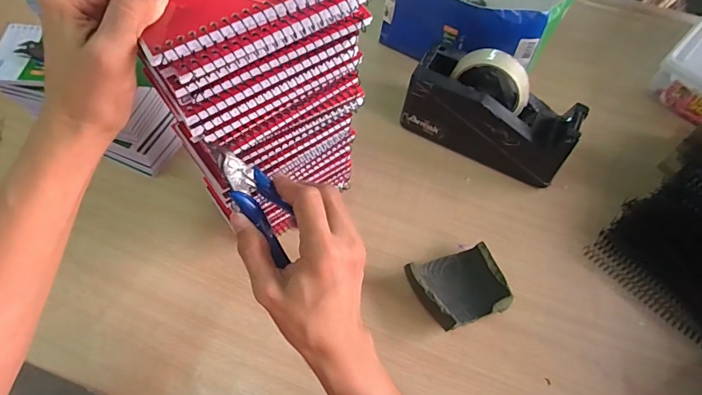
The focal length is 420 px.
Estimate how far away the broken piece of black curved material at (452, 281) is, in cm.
44.4
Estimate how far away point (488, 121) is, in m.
0.477
